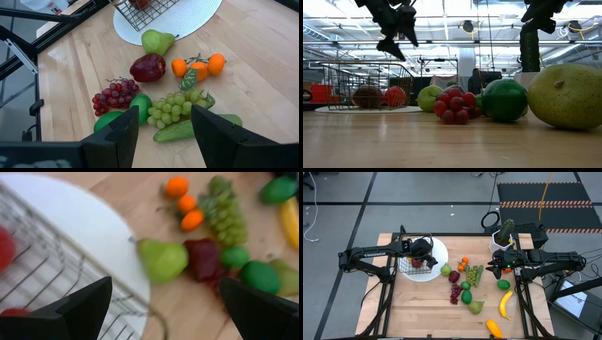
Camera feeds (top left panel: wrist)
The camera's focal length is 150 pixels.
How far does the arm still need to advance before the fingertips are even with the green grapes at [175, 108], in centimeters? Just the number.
14.8

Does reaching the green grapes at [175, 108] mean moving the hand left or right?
right

